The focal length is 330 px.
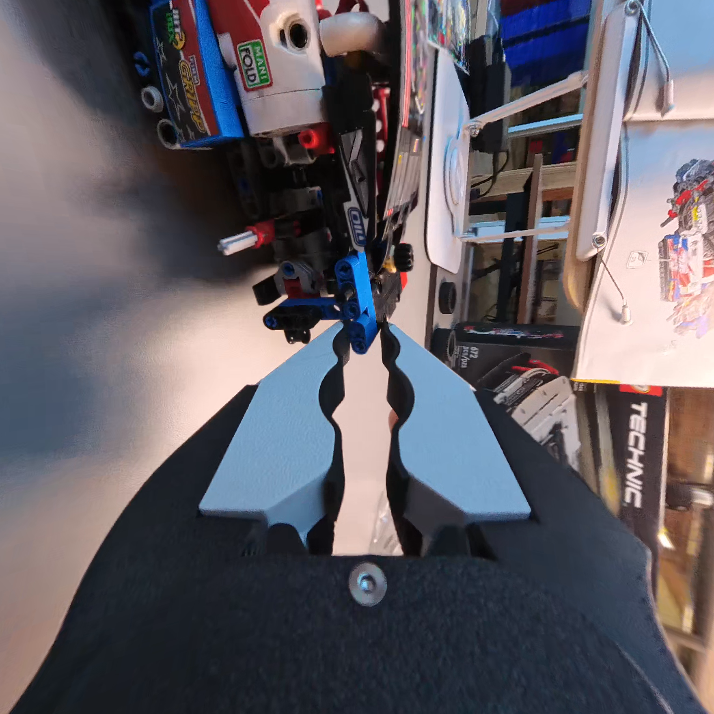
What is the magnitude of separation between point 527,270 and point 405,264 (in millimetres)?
1575

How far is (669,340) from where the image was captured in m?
0.326

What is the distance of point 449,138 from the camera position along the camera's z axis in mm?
386

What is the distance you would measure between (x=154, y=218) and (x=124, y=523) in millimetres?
102

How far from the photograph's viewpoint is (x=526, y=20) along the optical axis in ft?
11.868

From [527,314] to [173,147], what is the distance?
5.506 ft

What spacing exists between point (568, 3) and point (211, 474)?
5.594 m

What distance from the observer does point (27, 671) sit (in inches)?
4.02

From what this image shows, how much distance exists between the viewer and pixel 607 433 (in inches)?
14.85

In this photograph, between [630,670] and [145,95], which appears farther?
[145,95]

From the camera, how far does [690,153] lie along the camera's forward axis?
27.8 centimetres

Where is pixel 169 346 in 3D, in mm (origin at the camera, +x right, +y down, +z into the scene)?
(-71, -4, 128)

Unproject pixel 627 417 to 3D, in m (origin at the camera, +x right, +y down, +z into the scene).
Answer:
(0.320, 0.070, 0.371)

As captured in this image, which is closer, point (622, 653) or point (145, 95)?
point (622, 653)

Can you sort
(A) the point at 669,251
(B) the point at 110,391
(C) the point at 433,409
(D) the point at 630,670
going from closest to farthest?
1. (D) the point at 630,670
2. (C) the point at 433,409
3. (B) the point at 110,391
4. (A) the point at 669,251

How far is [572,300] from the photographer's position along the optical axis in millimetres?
330

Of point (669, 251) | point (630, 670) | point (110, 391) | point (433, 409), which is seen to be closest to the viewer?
point (630, 670)

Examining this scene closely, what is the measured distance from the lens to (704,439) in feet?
9.682

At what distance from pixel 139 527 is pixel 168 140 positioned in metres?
0.111

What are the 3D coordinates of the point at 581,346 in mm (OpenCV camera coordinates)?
(240, -11, 337)

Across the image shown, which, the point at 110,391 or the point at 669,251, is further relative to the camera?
the point at 669,251

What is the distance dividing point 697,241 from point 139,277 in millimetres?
440

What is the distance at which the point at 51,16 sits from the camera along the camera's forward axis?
9.1cm
